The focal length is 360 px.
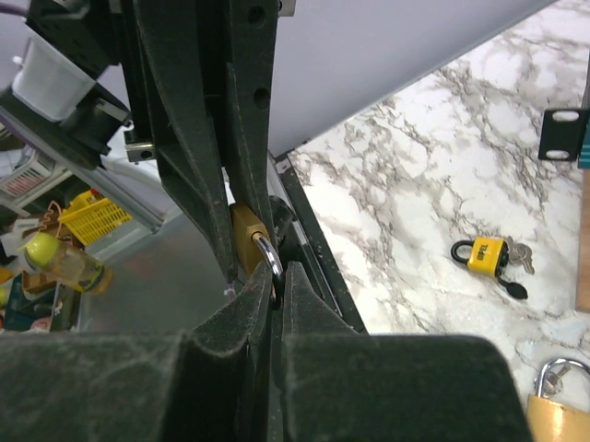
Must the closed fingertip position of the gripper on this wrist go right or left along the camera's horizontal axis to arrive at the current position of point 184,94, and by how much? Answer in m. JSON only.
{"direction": "left", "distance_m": 0.040}

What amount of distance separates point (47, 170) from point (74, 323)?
165.7cm

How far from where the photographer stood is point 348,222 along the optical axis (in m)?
0.605

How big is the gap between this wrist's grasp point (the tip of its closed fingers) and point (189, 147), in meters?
0.065

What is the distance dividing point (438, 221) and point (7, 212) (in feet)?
8.602

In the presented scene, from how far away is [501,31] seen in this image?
0.713 m

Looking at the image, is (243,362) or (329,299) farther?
(329,299)

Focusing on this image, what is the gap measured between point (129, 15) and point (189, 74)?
1.47 inches

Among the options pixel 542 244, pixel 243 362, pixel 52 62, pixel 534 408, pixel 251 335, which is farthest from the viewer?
pixel 542 244

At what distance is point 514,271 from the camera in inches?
17.96

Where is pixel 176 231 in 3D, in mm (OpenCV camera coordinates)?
(-257, 18, 770)

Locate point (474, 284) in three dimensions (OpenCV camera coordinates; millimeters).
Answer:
(230, 81, 468)

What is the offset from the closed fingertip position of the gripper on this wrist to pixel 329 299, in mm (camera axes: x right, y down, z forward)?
(55, 96, 398)

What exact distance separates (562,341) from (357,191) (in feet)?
1.163

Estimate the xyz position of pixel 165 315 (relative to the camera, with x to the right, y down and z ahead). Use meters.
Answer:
(-0.240, 0.168, 0.655)

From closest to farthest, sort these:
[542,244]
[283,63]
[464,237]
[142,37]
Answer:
[142,37] → [542,244] → [464,237] → [283,63]

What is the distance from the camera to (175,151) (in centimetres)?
18.2

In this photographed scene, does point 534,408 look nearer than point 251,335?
No

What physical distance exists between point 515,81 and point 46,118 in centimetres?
70.9

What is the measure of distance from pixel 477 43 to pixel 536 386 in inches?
25.22

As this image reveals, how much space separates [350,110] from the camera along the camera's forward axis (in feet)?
2.591

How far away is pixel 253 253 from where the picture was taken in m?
0.152

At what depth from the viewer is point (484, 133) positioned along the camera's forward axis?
58.7cm

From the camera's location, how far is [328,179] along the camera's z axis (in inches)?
26.64

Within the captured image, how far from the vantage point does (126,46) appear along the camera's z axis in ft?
0.539

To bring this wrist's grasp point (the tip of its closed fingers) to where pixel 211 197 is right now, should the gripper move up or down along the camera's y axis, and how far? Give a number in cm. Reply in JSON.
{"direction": "up", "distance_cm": 3.1}

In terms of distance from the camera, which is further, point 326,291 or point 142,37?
point 326,291
